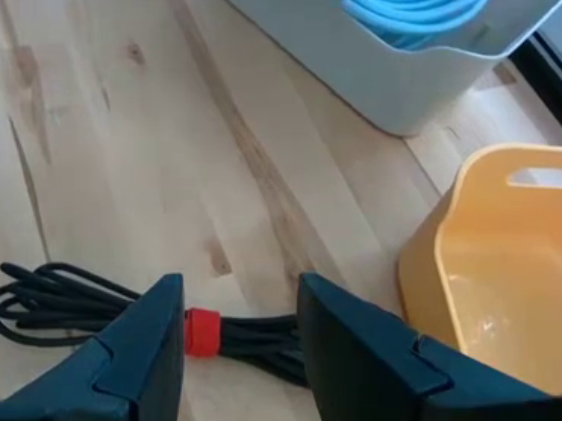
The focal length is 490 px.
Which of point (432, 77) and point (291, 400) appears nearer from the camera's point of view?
point (291, 400)

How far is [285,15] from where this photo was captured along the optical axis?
331 millimetres

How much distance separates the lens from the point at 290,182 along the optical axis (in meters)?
0.290

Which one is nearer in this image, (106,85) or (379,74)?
(106,85)

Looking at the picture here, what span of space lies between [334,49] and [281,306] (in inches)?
6.56

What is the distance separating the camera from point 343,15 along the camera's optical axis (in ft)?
0.967

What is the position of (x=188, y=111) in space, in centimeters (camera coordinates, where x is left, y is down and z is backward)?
(5.6, -6.0, -29.2)

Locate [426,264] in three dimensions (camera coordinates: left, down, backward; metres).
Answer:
(-0.067, 0.025, -0.243)

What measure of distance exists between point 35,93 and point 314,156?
168mm

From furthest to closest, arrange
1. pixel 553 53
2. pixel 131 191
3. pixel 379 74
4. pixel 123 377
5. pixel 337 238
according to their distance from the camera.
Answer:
pixel 553 53 > pixel 379 74 > pixel 337 238 > pixel 131 191 > pixel 123 377

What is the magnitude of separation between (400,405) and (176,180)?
21.5 cm

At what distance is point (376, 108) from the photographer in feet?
1.069

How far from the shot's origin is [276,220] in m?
0.275

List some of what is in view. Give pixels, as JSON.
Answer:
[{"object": "red tie", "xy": [200, 332]}]

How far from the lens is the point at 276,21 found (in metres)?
0.338

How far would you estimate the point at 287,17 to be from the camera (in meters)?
0.330

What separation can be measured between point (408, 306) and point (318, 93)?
0.483 ft

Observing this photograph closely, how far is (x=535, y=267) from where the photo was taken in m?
0.310
